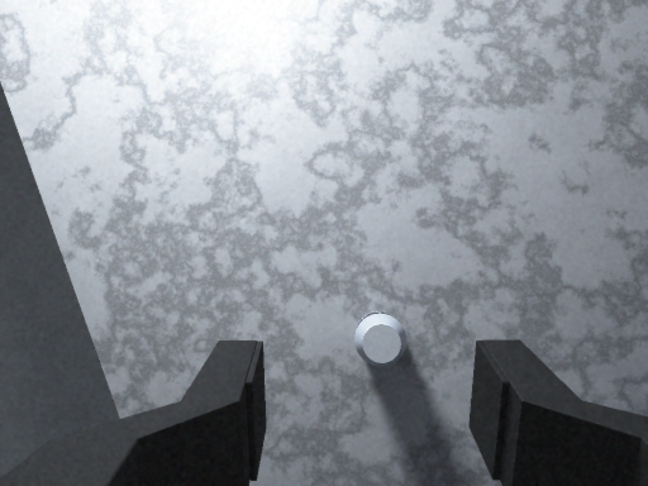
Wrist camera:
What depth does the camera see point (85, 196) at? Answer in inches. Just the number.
21.0
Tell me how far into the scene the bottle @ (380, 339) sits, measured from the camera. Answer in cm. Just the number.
38.9
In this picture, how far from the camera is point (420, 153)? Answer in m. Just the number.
0.507
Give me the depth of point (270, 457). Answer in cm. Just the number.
48.7
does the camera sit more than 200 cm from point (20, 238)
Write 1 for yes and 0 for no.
0
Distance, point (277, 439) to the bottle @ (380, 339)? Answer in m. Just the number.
0.178
